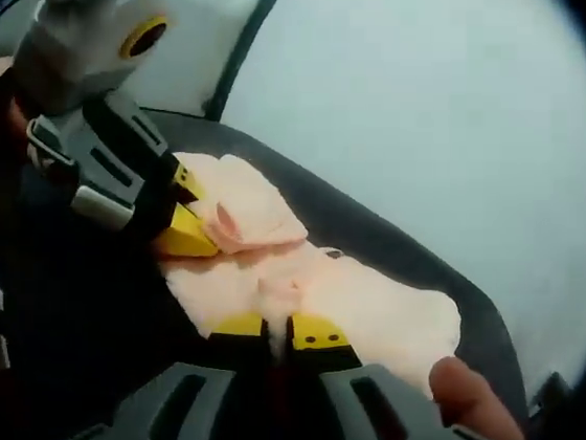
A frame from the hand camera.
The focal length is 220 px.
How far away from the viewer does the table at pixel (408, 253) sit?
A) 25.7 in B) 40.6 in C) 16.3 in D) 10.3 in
C)
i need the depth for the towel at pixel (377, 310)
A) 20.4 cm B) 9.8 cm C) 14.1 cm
C)
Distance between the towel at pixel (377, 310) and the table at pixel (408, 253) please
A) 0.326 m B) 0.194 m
A)
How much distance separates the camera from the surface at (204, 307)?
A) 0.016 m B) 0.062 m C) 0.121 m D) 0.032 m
C)
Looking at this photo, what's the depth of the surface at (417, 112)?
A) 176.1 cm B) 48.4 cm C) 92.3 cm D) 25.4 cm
B)
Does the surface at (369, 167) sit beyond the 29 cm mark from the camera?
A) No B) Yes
B)
